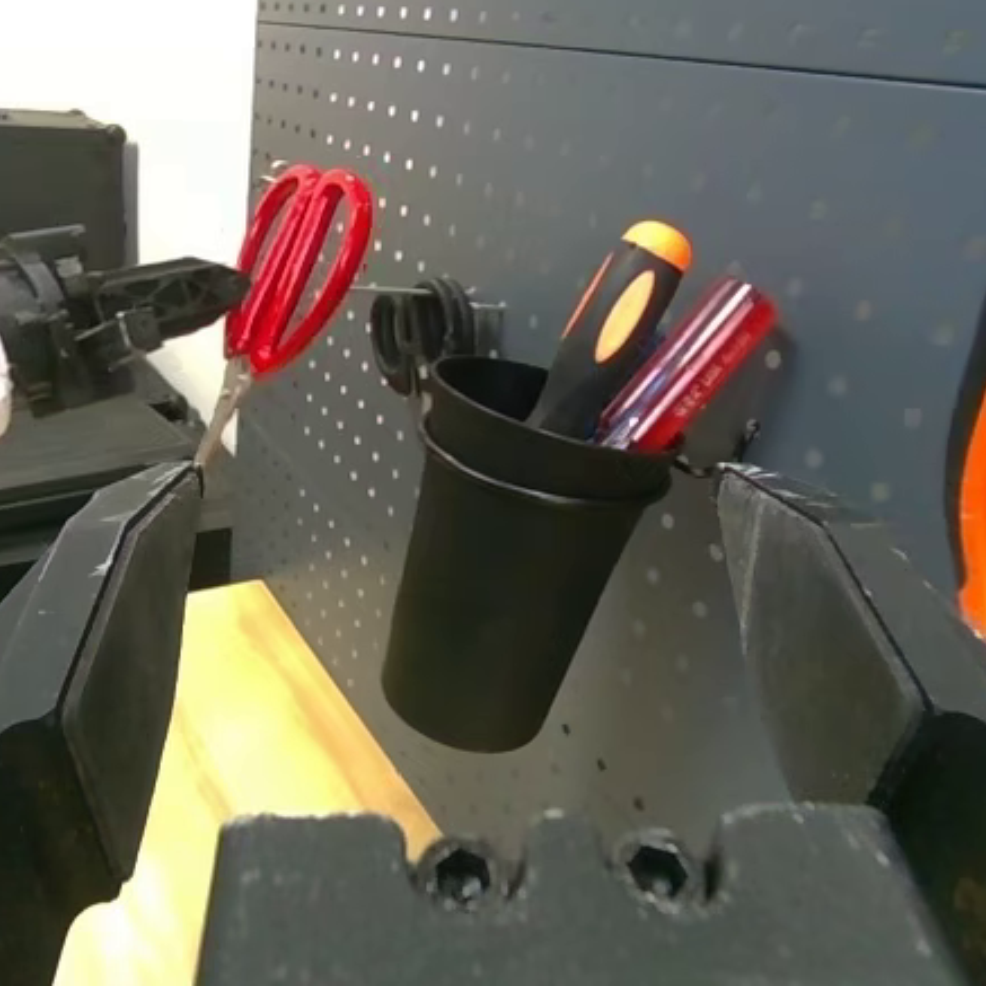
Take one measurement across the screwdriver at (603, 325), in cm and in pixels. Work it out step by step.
Actual size ~ 2.6 cm
Opposite edges: (573, 311), (648, 348)
Size in pixels = sqrt((648 - 573)**2 + (348 - 311)**2) = 84 px
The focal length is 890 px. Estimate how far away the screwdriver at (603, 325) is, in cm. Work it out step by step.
Depth = focal length * actual size / size in pixels = 890 * 2.6 / 84 = 27.5 cm
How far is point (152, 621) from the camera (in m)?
0.102
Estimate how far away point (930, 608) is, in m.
0.085
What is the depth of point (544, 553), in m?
0.264
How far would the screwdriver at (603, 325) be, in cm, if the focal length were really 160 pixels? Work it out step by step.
Depth = focal length * actual size / size in pixels = 160 * 2.6 / 84 = 5.0 cm
